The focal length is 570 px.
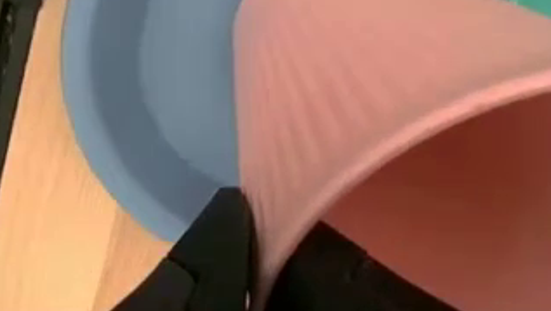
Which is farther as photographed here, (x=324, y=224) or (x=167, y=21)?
(x=167, y=21)

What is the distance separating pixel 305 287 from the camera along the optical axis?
0.07m

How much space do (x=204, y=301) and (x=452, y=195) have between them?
8.9 cm

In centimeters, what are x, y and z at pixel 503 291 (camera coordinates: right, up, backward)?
(4.5, -2.7, -12.5)

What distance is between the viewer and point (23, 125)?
188 millimetres

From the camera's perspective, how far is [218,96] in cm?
19.1

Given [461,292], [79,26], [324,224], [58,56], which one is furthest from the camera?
[58,56]

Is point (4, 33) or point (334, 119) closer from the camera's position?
point (334, 119)

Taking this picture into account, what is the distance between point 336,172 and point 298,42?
48mm

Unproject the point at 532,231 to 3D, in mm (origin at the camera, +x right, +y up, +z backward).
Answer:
(52, -15, -127)

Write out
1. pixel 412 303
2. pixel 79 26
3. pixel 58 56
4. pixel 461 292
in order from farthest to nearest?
1. pixel 58 56
2. pixel 79 26
3. pixel 461 292
4. pixel 412 303

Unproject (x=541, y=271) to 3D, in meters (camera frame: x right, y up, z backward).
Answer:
(0.052, -0.023, -0.123)

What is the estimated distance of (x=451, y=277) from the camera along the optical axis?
0.13 metres

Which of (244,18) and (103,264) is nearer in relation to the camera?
(244,18)

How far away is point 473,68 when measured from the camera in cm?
7.9

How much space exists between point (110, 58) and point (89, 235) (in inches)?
2.57

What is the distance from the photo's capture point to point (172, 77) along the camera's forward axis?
0.617ft

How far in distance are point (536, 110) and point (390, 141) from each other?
65mm

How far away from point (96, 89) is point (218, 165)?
50 mm

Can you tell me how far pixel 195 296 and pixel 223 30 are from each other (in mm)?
135

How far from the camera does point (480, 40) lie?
3.46 inches

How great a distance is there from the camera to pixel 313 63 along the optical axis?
0.342 feet

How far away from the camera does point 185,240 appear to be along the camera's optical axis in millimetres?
80
